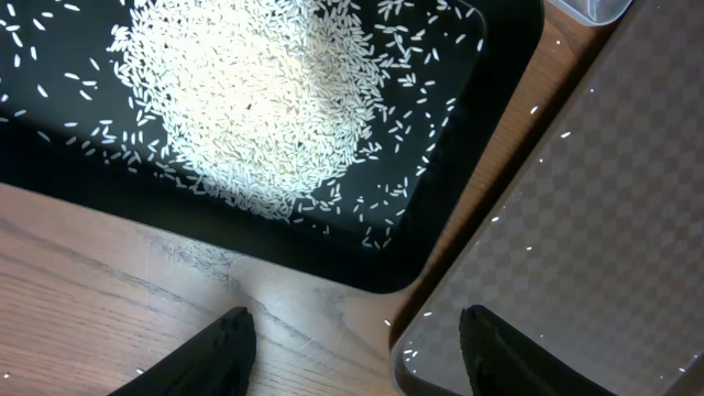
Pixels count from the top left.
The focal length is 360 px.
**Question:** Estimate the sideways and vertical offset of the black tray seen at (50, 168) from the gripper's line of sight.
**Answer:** 16.8 cm to the left, 0.1 cm up.

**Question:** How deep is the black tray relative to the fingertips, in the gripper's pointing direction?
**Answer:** 11.2 cm.

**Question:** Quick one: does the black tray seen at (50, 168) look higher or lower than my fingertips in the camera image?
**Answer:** Higher.

